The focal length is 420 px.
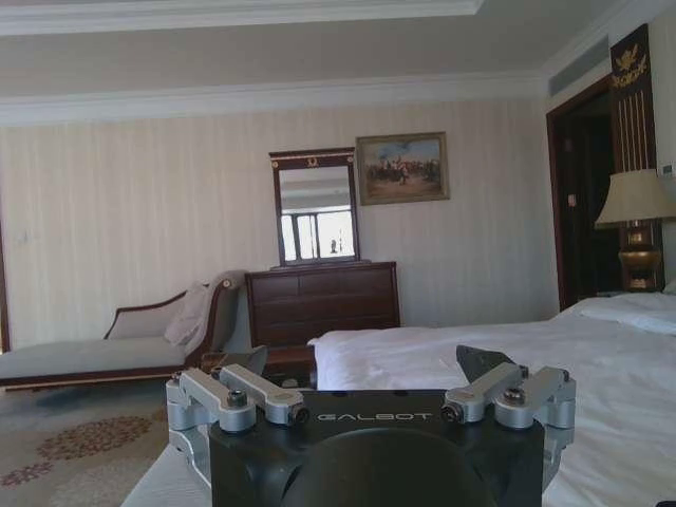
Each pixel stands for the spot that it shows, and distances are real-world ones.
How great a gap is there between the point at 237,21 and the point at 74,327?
2805 millimetres

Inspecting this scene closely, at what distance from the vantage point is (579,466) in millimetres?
585

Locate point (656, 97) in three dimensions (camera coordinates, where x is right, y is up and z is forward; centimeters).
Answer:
(197.0, 99.9, 258.5)

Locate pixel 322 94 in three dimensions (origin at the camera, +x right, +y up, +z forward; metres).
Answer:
(-0.155, 1.445, 3.683)

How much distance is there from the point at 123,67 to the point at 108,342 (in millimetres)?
2104

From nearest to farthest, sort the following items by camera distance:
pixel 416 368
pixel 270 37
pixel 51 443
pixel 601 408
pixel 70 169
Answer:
pixel 601 408 < pixel 416 368 < pixel 51 443 < pixel 270 37 < pixel 70 169

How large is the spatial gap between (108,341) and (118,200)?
1.20 metres

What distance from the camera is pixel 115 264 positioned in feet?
11.72

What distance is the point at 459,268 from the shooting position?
3755mm

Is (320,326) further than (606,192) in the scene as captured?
No

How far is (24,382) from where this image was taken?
2.89 metres

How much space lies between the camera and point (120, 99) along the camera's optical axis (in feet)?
11.63

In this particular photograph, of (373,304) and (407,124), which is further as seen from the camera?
(407,124)

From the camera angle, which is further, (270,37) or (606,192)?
(606,192)

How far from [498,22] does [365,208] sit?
169.7 cm

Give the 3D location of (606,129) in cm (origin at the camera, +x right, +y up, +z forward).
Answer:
(231.9, 111.9, 360.5)

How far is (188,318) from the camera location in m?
3.09

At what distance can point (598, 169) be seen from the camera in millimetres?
3639

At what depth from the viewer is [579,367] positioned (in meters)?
1.04

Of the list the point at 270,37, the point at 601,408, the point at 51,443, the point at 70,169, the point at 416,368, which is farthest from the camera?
the point at 70,169

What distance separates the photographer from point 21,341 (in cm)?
351.7

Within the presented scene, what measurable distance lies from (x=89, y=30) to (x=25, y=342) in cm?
258.8

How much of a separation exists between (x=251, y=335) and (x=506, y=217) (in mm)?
2461
